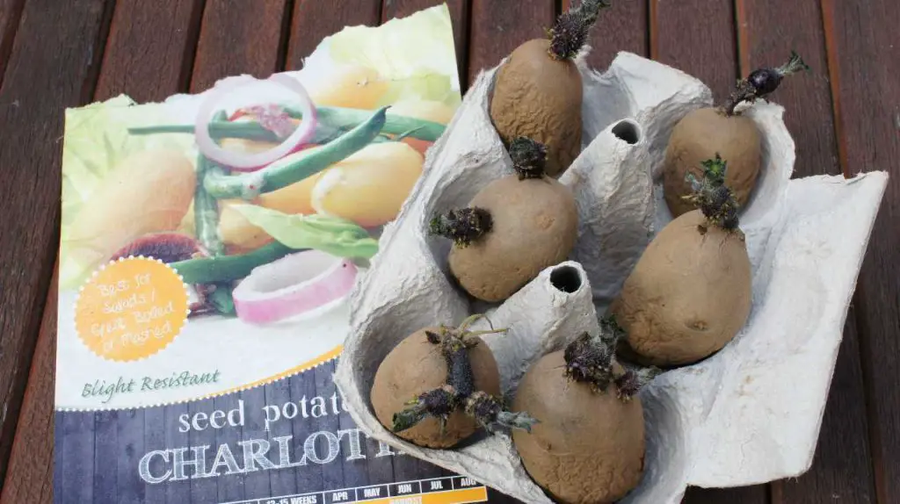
Estimate the distance from the camera to the sprouting seed potato at (688, 281).
0.334 m.
I'm trying to figure out if the surface at (280, 20) or the surface at (588, 169) is closer to the camera. Which?
The surface at (588, 169).
Please determine how far apart the sprouting seed potato at (688, 281) and the surface at (280, 20) are.
0.248 m.
Checking: how far is the surface at (245, 277) from my camera right now?
0.437 m.
distance from camera to the surface at (114, 48)?
0.495 m.
